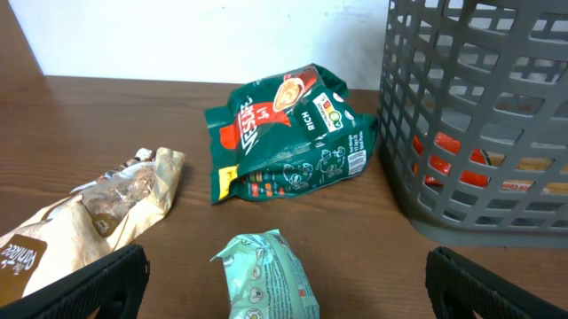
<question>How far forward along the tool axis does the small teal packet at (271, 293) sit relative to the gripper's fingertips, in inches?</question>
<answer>Around 2.7 in.</answer>
